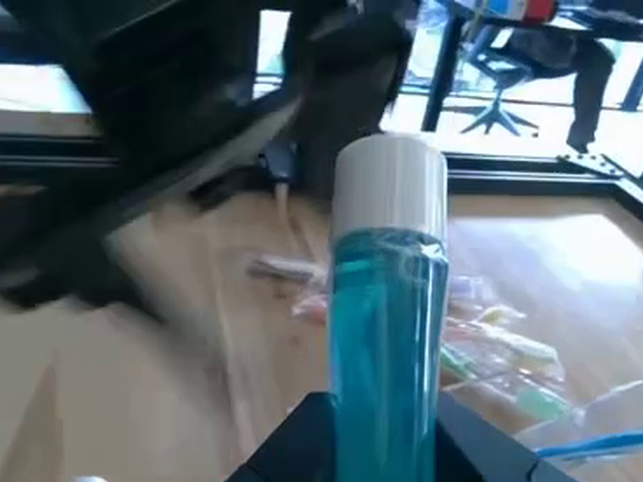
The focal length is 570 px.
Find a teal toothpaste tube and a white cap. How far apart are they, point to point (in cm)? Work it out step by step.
Teal toothpaste tube: at (385, 332), depth ≈ 8.9 cm
White cap: at (388, 175), depth ≈ 9.9 cm
Offset in the image plane ≈ 2.7 cm
Depth offset = 9.9 − 8.9 = 1.0 cm
Straight-line distance = √(offset in the image plane² + depth offset²) = √(2.7² + 1.0²) = 2.9 cm
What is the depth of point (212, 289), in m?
0.424
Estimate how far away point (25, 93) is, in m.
0.651
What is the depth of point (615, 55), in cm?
270.8
